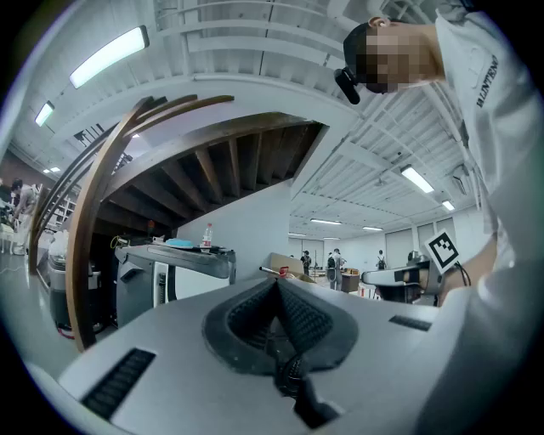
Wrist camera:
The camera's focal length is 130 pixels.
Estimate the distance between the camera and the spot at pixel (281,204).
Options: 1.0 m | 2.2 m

2.2 m

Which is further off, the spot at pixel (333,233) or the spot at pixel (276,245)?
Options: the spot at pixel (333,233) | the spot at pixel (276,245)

the spot at pixel (333,233)

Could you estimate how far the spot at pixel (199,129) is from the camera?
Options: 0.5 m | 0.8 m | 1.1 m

0.8 m

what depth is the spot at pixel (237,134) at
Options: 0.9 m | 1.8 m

0.9 m

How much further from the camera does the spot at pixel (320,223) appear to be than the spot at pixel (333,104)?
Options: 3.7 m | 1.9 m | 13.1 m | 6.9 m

3.7 m

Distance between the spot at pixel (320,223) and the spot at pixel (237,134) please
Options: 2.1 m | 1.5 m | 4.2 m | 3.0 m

4.2 m

